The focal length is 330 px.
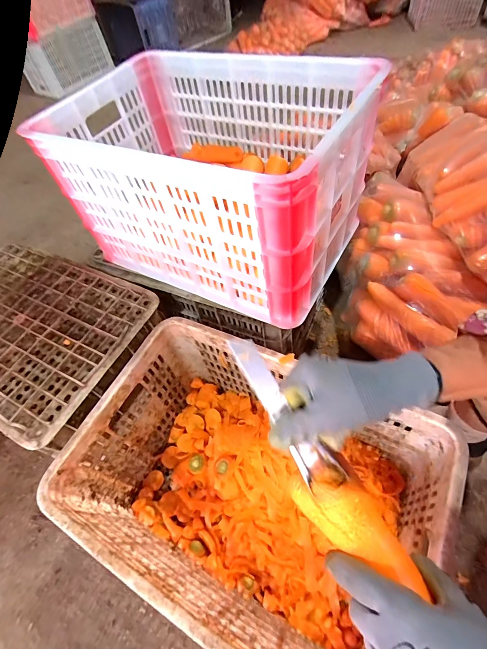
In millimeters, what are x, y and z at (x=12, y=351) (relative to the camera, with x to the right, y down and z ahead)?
(-438, 51, 618)

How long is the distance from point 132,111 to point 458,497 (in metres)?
0.861

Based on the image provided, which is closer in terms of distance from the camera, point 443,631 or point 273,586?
point 443,631

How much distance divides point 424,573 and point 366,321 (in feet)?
1.661

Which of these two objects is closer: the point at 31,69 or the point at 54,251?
the point at 54,251

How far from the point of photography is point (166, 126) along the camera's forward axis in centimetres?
75.4

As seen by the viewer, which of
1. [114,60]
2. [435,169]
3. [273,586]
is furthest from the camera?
[114,60]

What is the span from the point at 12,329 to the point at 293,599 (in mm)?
716

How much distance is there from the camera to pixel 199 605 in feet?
1.357

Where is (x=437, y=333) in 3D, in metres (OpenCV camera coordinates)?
(0.376, 0.017, 0.629)

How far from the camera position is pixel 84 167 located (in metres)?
0.515

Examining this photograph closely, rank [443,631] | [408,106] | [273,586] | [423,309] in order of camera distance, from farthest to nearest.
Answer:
[408,106] → [423,309] → [273,586] → [443,631]

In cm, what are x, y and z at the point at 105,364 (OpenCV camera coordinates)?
(-24.4, 7.1, 57.5)

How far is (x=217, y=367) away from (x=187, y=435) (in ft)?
0.538

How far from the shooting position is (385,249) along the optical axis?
2.368ft

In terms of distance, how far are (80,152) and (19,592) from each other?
804 mm

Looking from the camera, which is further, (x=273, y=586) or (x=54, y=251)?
(x=54, y=251)

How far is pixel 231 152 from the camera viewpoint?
679 mm

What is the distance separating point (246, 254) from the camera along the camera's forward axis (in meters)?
0.485

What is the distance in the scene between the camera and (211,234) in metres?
0.492

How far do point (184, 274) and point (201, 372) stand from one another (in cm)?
24.0

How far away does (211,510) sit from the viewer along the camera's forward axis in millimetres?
621

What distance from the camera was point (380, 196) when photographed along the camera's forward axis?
77.7 centimetres
